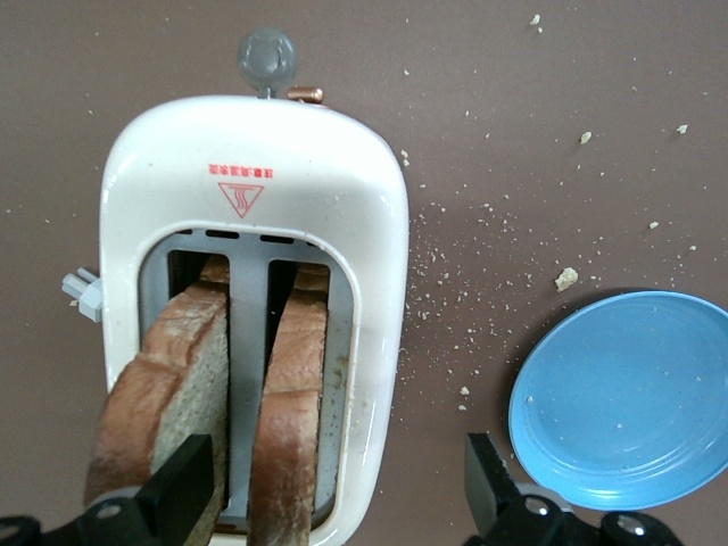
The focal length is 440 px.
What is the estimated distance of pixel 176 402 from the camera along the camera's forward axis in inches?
5.59

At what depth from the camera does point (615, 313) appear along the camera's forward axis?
1.112 feet

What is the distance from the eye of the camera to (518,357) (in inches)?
14.26

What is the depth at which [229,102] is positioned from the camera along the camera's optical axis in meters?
0.167

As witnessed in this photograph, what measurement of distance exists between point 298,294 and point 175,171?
2.66 inches

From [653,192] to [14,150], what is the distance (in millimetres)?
472

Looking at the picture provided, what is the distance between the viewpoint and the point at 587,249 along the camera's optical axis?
33.7cm

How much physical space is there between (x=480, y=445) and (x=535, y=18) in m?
0.286

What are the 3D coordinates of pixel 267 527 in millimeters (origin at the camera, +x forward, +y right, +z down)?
(125, -29, 71)

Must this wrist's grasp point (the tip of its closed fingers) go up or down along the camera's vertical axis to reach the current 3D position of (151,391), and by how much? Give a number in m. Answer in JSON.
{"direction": "up", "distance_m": 0.027}

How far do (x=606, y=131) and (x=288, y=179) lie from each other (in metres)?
0.258

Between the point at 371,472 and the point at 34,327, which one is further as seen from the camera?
the point at 34,327

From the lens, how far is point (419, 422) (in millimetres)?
381

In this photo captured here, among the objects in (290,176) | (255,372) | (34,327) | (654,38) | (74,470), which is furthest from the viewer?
(74,470)

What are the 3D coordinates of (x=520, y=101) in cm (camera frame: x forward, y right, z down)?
(30.8, 10.7, -12.4)

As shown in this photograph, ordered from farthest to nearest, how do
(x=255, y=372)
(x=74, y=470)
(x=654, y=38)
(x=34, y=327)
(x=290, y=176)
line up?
(x=74, y=470), (x=34, y=327), (x=654, y=38), (x=255, y=372), (x=290, y=176)

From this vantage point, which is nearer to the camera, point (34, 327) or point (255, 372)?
point (255, 372)

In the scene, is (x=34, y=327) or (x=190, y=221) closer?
(x=190, y=221)

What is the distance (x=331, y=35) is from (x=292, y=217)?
0.191 metres

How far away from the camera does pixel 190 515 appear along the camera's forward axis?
0.132m

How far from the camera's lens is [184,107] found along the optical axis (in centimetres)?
16.6

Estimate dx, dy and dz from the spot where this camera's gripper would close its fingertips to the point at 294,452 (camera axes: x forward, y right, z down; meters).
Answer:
(-0.037, -0.011, -0.012)

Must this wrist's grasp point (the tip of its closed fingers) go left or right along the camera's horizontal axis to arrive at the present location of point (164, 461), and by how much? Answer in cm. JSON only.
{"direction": "left", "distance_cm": 5.3}

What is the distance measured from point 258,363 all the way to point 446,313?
19.4 cm

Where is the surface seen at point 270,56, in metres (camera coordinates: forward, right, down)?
(0.173, -0.039, -0.088)

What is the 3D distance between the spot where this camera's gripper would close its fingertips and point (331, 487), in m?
0.058

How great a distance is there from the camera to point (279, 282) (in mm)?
190
